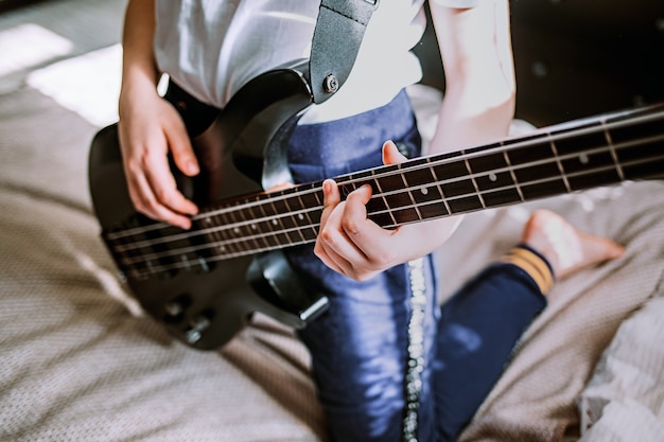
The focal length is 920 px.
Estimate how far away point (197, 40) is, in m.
0.99
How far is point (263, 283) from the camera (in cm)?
104.2
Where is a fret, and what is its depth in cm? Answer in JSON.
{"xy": [437, 193], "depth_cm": 78.8}
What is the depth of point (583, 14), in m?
0.83
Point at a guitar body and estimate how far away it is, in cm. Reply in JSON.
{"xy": [221, 157], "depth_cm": 101.2}
